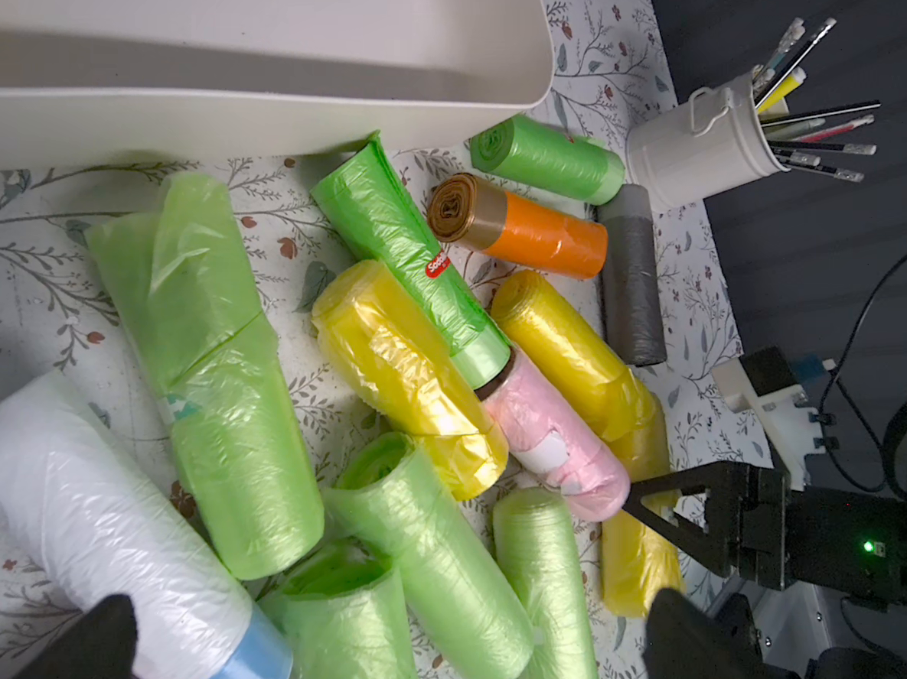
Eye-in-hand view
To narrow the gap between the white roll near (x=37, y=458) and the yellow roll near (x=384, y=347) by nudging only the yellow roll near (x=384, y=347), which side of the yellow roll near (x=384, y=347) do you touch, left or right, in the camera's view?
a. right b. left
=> a
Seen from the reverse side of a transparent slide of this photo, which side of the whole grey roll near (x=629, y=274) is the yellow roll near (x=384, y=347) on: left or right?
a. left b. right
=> b
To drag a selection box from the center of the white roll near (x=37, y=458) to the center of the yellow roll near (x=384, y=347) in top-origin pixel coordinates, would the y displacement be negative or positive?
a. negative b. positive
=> a
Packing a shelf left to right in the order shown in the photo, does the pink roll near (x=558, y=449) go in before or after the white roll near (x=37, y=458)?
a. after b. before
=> a
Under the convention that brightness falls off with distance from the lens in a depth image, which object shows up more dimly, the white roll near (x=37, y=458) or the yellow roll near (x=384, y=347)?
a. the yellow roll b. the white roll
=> a
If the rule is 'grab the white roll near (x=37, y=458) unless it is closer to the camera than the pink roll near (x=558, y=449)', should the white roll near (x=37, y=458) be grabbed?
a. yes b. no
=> b
